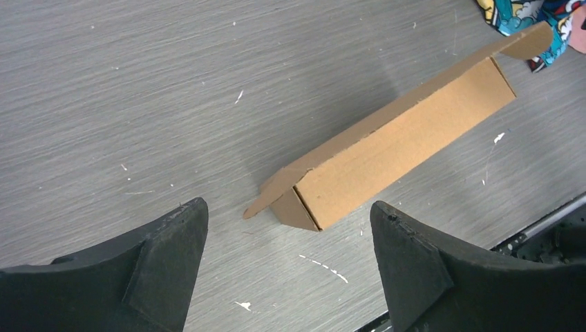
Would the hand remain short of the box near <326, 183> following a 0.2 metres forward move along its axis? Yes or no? No.
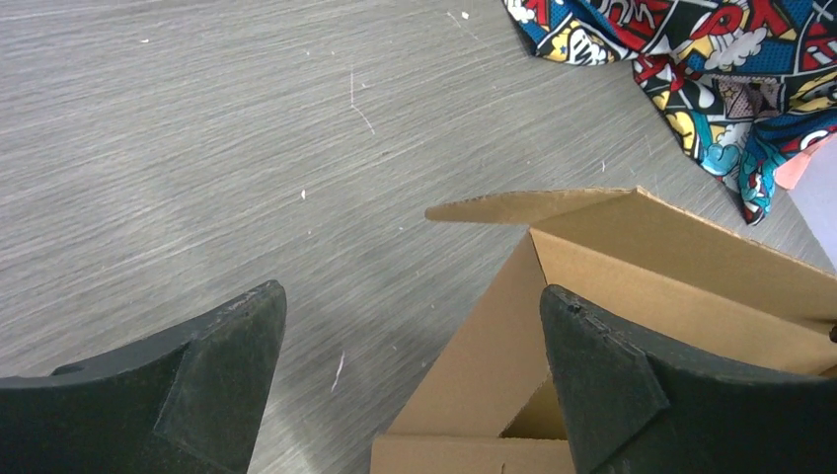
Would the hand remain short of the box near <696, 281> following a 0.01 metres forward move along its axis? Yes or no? Yes.
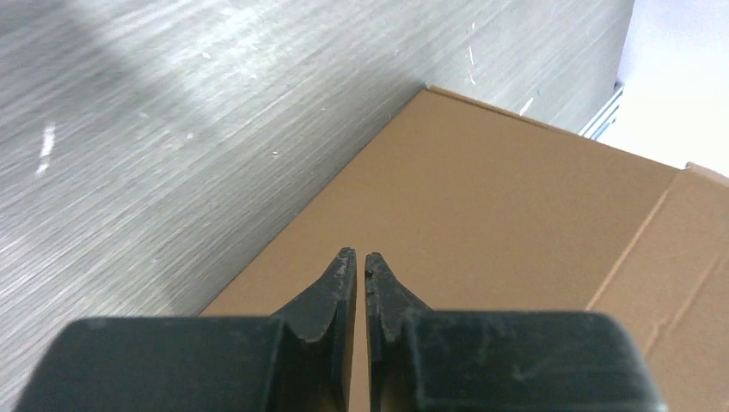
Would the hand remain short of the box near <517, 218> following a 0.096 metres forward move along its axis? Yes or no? No.
